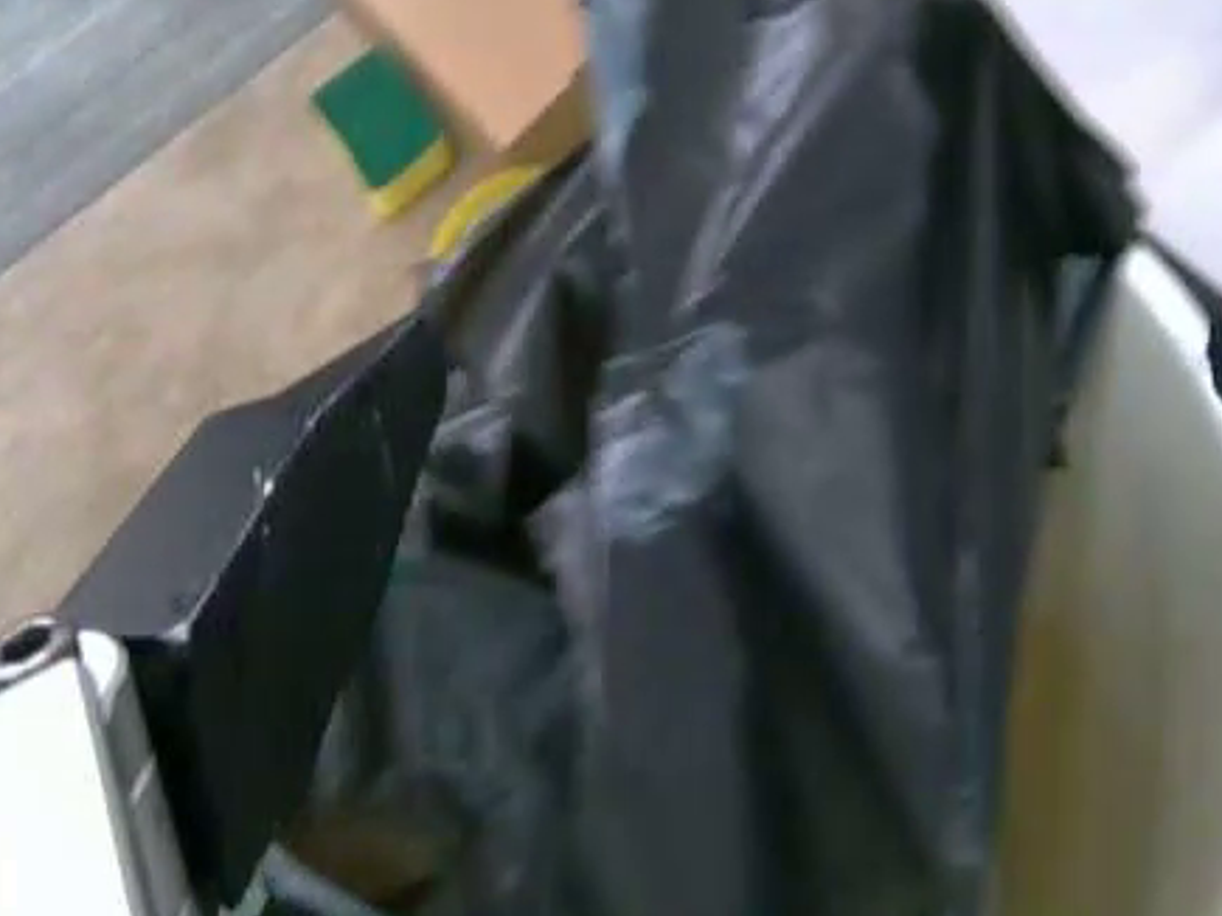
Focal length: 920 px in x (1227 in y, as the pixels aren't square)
The longest measurement of the green sponge is around 11.5 centimeters.
